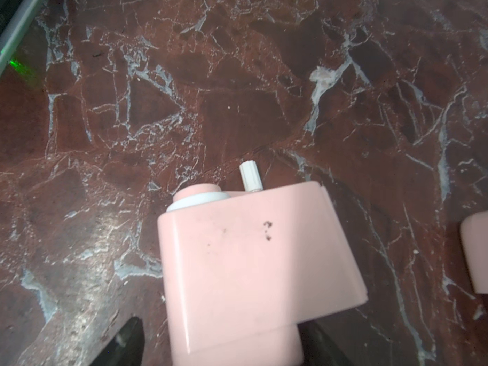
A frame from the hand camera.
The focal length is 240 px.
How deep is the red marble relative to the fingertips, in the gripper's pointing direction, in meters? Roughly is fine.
about 0.15 m

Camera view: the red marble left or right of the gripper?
right

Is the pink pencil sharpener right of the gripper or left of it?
right

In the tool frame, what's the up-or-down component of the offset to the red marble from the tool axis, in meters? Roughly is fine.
up: 0.07 m

